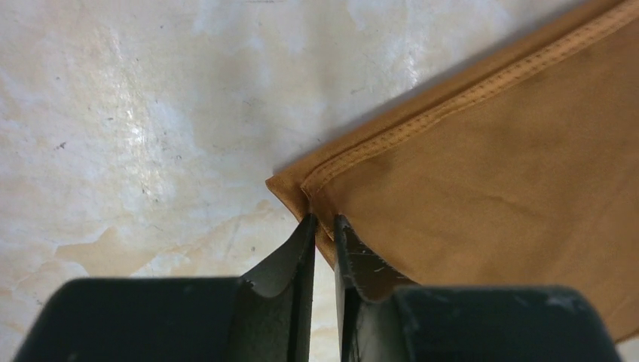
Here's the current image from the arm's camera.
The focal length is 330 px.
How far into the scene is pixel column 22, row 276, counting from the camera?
15.3 centimetres
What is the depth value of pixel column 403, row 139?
14.4 centimetres
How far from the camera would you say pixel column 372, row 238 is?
16.6 centimetres
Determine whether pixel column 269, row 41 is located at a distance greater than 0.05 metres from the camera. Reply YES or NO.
YES
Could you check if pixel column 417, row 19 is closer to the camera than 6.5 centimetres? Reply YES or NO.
NO
